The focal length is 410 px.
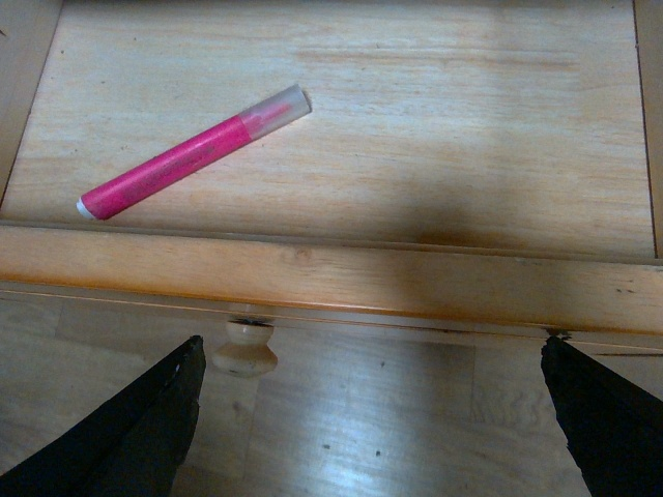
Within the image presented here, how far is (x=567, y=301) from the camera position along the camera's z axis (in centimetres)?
8.9

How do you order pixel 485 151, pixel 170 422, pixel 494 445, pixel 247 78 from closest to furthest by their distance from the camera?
pixel 170 422, pixel 485 151, pixel 247 78, pixel 494 445

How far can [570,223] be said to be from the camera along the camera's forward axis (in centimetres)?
18.7

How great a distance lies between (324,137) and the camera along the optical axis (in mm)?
211

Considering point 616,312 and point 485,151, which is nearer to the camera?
point 616,312

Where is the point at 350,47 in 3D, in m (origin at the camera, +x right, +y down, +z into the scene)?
(0.010, -0.112, 0.222)

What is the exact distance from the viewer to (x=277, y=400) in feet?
1.53

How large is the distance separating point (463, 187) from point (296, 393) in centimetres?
34.5

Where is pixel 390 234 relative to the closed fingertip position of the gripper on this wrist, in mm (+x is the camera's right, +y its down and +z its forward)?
(19, -31, 92)

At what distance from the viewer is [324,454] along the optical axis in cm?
44.7

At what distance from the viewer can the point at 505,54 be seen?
0.21 m

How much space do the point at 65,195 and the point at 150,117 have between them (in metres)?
0.06

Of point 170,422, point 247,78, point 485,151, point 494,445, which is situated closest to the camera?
point 170,422

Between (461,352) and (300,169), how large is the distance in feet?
1.08

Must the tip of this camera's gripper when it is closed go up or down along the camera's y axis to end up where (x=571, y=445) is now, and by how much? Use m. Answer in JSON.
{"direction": "down", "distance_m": 0.019}

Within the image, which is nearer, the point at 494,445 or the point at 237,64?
the point at 237,64

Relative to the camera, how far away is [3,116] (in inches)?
8.72

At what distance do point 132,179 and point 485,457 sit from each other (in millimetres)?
423

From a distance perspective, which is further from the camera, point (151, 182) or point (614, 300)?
point (151, 182)

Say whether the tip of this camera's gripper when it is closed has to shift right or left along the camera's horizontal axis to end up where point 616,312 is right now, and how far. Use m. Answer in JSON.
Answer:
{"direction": "right", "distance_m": 0.055}

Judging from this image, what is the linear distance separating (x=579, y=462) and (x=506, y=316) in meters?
0.03

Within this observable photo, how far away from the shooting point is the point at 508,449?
0.43 metres

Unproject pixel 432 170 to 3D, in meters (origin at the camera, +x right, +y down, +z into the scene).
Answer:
(0.049, -0.041, 0.201)

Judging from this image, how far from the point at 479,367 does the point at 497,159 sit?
1.023 feet

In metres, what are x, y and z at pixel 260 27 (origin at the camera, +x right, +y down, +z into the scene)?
(-0.040, -0.128, 0.231)

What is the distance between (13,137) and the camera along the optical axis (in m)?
0.23

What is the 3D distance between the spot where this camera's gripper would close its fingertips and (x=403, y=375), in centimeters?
38.0
